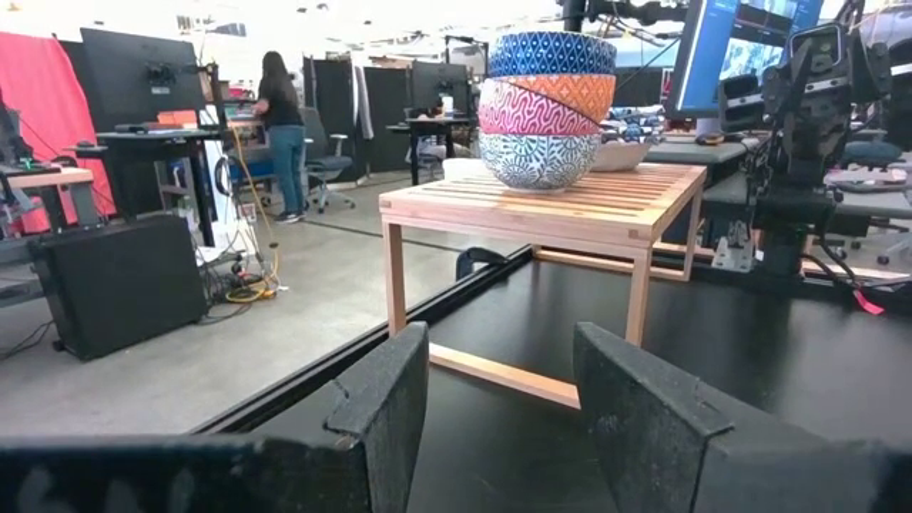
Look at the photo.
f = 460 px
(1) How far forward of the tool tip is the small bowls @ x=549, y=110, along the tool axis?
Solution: Roughly 12.4 in.
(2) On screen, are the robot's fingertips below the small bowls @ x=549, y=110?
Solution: Yes.
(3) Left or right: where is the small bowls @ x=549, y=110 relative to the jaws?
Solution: I'm going with right.
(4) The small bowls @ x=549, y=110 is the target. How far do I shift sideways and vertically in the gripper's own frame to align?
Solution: It's 2.5 in to the right and 1.7 in up.
